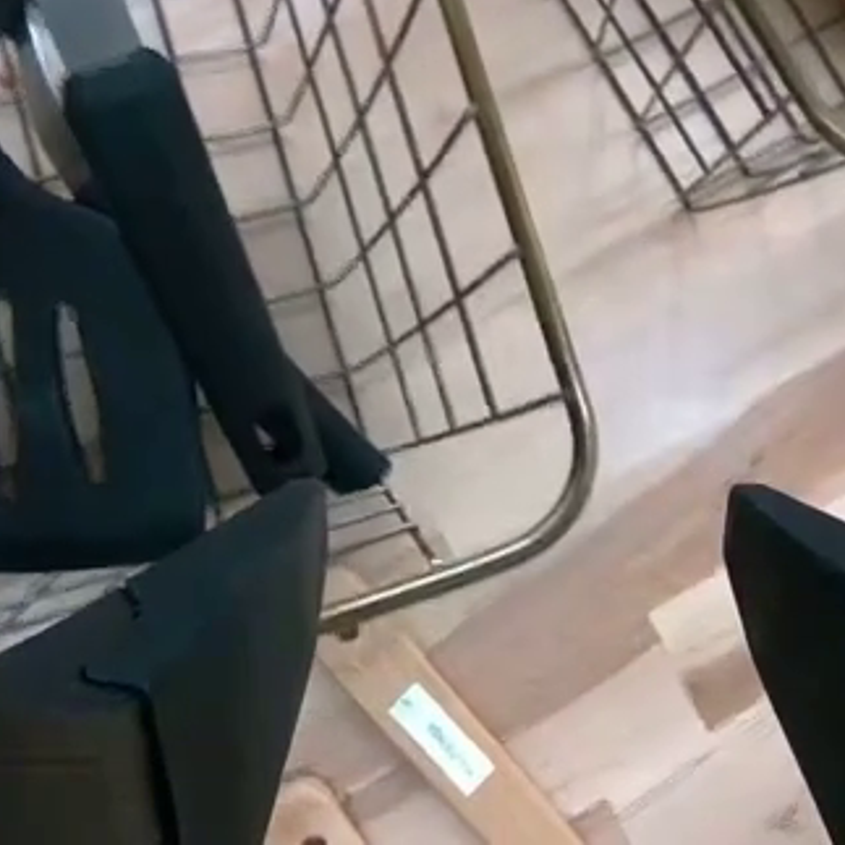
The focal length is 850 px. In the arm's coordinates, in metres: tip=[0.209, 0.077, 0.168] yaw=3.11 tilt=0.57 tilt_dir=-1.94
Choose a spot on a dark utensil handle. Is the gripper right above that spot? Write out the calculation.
Dark utensil handle: at (124, 98)
Spot straight below the gripper: (373, 536)
Gap right in the image ≈ -0.068 m
Gap up in the image ≈ 0.097 m
Image right, in the arm's axes = (cos(yaw), sin(yaw)) = (cos(3.11), sin(3.11)) = (-1.000, 0.032)
Image up, in the arm's axes = (-sin(yaw), cos(yaw)) = (-0.032, -1.000)
Move = gap right * image right + gap up * image up = -0.068 * (-1.000, 0.032) + 0.097 * (-0.032, -1.000) = (0.065, -0.099) m
Goal = tip + move = (0.209, 0.077) + (0.065, -0.099) = (0.274, -0.022) m
Distance to move = sqrt(0.065^2 + (-0.099)^2) = 0.118 m
Lined up (within 0.02 m)? 0.118 >= 0.02, so no
